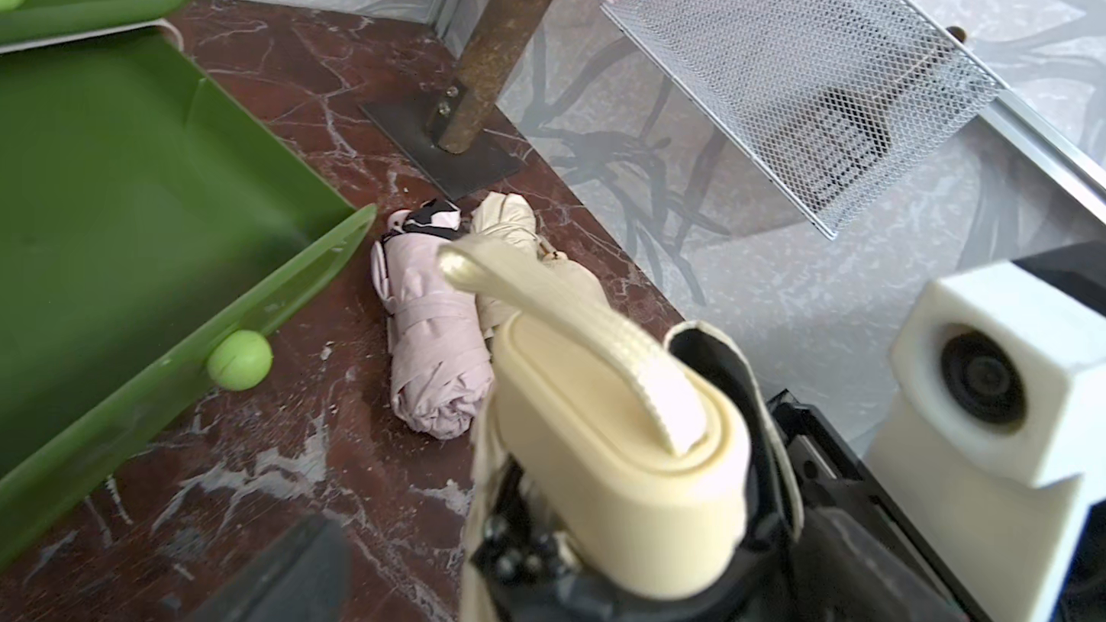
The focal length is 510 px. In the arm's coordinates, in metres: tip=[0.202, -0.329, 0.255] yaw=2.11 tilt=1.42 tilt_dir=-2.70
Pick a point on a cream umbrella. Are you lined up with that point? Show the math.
Cream umbrella: pixel (613, 428)
Spot straight below the gripper: (570, 538)
Gap right in the picture ≈ -0.011 m (as if seen from straight overhead; perspective puts the point's pixel right of the landing spot)
Gap up in the picture ≈ 0.001 m
Picture right, in the arm's axes = (cos(yaw), sin(yaw)) = (cos(2.11), sin(2.11)) = (-0.513, 0.858)
Picture up, in the arm's axes = (-sin(yaw), cos(yaw)) = (-0.858, -0.513)
Move = gap right × picture right + gap up × picture up = -0.011 × (-0.513, 0.858) + 0.001 × (-0.858, -0.513) = (0.005, -0.010) m
New position = tip + move = (0.202, -0.329) + (0.005, -0.010) = (0.207, -0.339) m
Distance to move = √(0.005² + (-0.010)²) = 0.011 m
Lined up (within 0.02 m)? 0.011 < 0.02, so yes
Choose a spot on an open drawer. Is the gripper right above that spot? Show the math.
Open drawer: pixel (38, 238)
Spot straight below the gripper: (570, 538)
Gap right in the picture ≈ -0.183 m
Gap up in the picture ≈ 0.144 m
Picture right, in the arm's axes = (cos(yaw), sin(yaw)) = (cos(2.11), sin(2.11)) = (-0.513, 0.858)
Picture up, in the arm's axes = (-sin(yaw), cos(yaw)) = (-0.858, -0.513)
Move = gap right × picture right + gap up × picture up = -0.183 × (-0.513, 0.858) + 0.144 × (-0.858, -0.513) = (-0.030, -0.231) m
New position = tip + move = (0.202, -0.329) + (-0.030, -0.231) = (0.172, -0.560) m
Distance to move = √((-0.030)² + (-0.231)²) = 0.233 m
Lined up (within 0.02 m)? 0.233 ≥ 0.02, so no
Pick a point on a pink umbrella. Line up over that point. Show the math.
Pink umbrella: pixel (432, 341)
Spot straight below the gripper: (570, 538)
Gap right in the picture ≈ 0.008 m (as if seen from straight overhead; perspective puts the point's pixel left of the landing spot)
Gap up in the picture ≈ 0.199 m
Picture right, in the arm's axes = (cos(yaw), sin(yaw)) = (cos(2.11), sin(2.11)) = (-0.513, 0.858)
Picture up, in the arm's axes = (-sin(yaw), cos(yaw)) = (-0.858, -0.513)
Move = gap right × picture right + gap up × picture up = 0.008 × (-0.513, 0.858) + 0.199 × (-0.858, -0.513) = (-0.175, -0.095) m
New position = tip + move = (0.202, -0.329) + (-0.175, -0.095) = (0.027, -0.424) m
Distance to move = √((-0.175)² + (-0.095)²) = 0.199 m
Lined up to begin with (within 0.02 m)? 0.199 ≥ 0.02, so no
